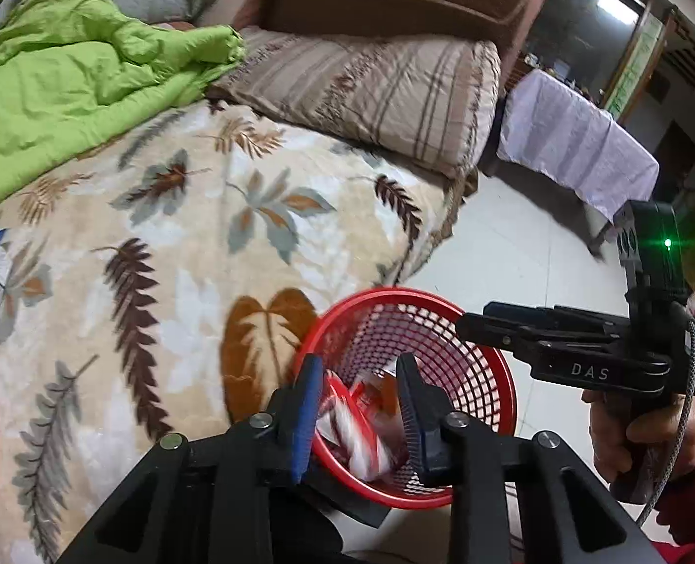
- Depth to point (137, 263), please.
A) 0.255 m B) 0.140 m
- A) 0.255 m
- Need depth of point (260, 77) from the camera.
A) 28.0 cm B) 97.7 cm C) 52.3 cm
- C) 52.3 cm
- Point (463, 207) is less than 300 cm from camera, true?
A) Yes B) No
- A) Yes
